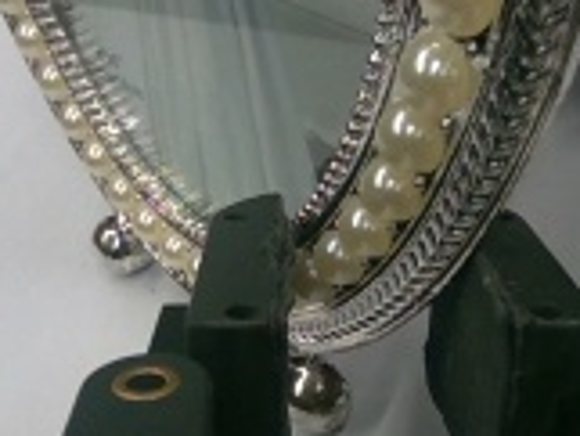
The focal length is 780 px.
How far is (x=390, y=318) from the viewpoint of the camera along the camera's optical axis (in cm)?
9.5

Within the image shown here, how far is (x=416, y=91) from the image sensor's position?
0.260 feet

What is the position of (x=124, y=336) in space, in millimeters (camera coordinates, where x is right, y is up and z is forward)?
(-33, -24, 155)

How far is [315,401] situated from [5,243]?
96 millimetres

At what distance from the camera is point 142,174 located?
138 millimetres

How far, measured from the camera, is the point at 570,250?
0.443 feet

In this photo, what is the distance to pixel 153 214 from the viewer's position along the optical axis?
138mm

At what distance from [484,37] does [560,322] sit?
0.028 m

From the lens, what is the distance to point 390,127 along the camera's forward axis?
0.271 ft

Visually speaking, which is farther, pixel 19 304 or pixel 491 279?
pixel 19 304

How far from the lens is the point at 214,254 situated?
0.312 feet

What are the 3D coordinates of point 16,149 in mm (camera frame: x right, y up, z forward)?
(-70, 17, 206)

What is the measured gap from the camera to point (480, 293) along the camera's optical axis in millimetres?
85

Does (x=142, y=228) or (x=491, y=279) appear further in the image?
(x=142, y=228)

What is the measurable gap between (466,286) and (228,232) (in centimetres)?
3.1

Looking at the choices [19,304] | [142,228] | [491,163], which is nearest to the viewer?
[491,163]

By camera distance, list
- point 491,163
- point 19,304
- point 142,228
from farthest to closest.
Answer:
point 19,304 → point 142,228 → point 491,163

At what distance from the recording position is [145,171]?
138 mm

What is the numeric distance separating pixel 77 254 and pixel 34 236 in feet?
0.050

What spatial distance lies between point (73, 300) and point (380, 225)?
0.096 metres

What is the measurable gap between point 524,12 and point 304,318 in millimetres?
48

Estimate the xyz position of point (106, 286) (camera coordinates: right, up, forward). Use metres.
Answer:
(-0.038, -0.015, 0.165)
